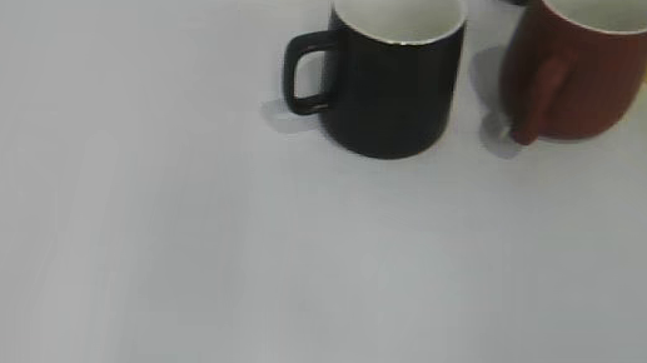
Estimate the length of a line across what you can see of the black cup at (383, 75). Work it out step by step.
True span ≈ 10.7 cm
Endpoints: (283, 75), (456, 75)
Span in pixels = 456 − 283 = 173 px
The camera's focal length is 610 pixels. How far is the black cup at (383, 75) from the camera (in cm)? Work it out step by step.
Distance = focal length × true span / span in pixels = 610 × 10.7 / 173 = 37.7 cm
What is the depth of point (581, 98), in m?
0.390
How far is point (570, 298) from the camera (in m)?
0.347
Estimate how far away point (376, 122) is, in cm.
38.8
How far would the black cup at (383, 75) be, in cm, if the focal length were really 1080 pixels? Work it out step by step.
Distance = focal length × true span / span in pixels = 1080 × 10.7 / 173 = 66.8 cm
